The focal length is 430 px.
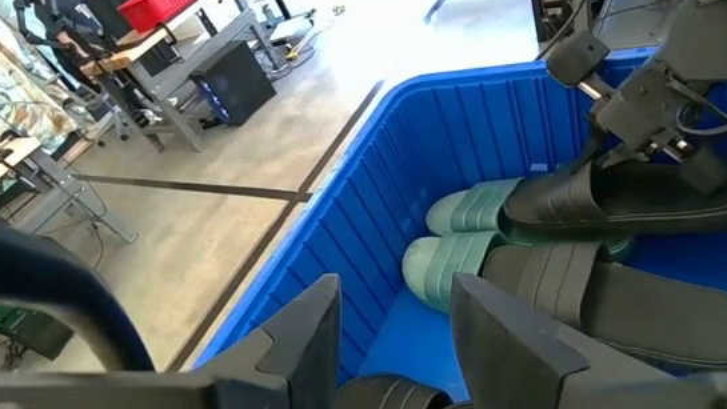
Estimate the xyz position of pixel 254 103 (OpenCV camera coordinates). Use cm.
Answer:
(-91.2, -84.1, 360.7)

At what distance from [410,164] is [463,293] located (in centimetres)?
51.2

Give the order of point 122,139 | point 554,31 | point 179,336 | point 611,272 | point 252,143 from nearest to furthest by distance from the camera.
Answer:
1. point 611,272
2. point 179,336
3. point 554,31
4. point 252,143
5. point 122,139

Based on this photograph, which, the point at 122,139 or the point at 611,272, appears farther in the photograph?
the point at 122,139

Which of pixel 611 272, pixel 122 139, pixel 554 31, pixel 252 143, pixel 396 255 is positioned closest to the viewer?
pixel 611 272

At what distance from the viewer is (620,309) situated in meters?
0.388

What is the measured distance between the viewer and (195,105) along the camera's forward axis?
12.447 ft

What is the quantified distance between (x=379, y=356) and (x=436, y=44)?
297.2 centimetres

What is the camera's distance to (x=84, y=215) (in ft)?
9.754

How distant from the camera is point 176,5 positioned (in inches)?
129.30

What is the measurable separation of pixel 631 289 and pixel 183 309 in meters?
2.195

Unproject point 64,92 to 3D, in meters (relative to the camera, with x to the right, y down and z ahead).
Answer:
(-3.469, -1.298, 4.961)

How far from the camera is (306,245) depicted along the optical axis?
1.463ft

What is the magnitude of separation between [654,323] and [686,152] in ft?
0.484

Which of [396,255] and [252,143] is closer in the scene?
[396,255]

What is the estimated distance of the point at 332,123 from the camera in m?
2.949

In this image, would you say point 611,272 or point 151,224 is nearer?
point 611,272

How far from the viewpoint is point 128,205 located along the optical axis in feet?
10.966

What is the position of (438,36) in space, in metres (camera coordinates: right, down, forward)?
(0.551, -1.241, 3.230)

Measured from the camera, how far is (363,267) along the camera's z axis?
526 mm

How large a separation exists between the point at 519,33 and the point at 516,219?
2.643m

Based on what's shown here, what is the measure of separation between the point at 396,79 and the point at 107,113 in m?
3.943

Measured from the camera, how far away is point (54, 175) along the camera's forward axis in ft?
8.203
